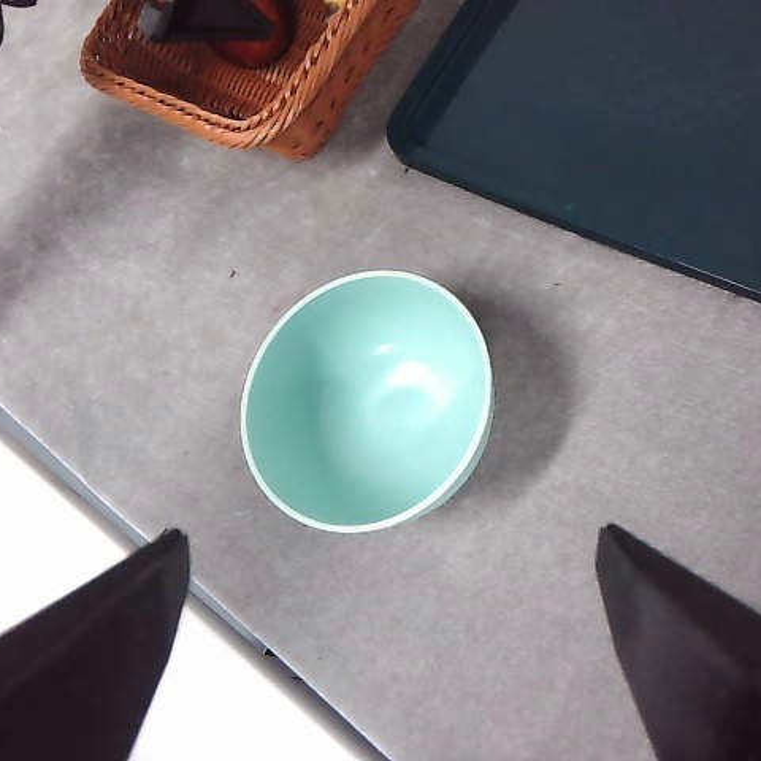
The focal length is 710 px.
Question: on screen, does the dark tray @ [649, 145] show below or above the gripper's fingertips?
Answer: Above

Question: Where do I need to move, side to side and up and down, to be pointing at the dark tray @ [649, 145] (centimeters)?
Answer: Right 12.7 centimetres; up 5.1 centimetres

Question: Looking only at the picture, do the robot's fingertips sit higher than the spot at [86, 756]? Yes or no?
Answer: Yes

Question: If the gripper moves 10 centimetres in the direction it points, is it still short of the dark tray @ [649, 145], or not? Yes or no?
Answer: Yes

